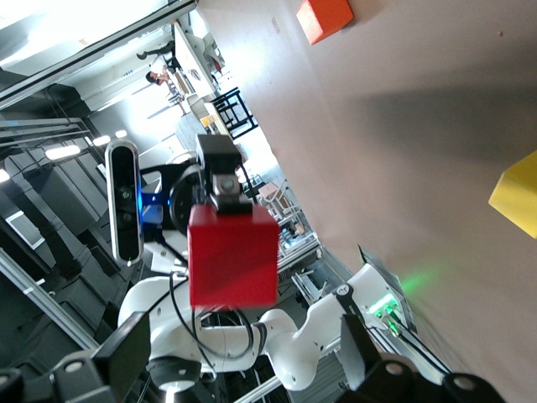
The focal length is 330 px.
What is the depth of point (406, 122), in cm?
42.9
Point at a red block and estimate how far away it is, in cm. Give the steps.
Pixel: (232, 248)
Endpoints: (232, 306), (233, 215)
Size in the image = √((233 − 232)² + (306 − 215)²) = 91 px
Physical size ≈ 6.9 cm
Depth = focal length × physical size / size in the image = 330 × 6.9 / 91 = 25.0 cm
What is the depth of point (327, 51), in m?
0.523
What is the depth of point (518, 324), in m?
0.437
